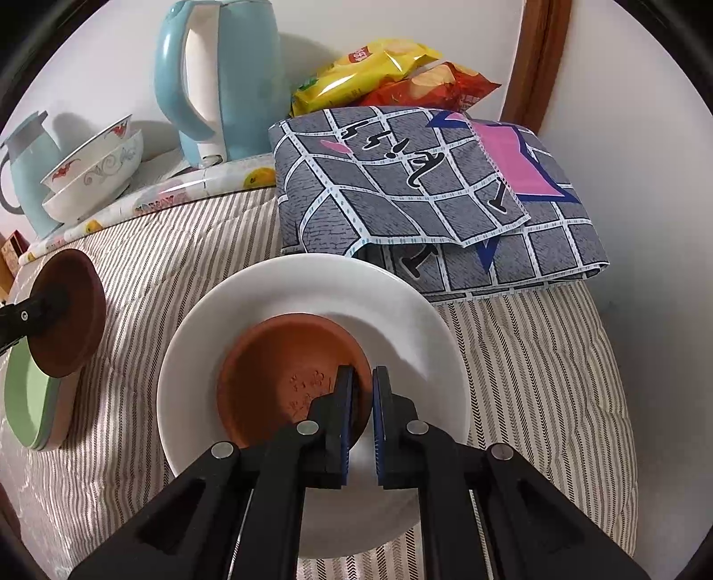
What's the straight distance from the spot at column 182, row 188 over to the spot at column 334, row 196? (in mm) 191
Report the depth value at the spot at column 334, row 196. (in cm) 13.5
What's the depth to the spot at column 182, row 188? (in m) 0.213
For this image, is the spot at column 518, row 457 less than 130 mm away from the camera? Yep.
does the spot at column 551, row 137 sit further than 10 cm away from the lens Yep.
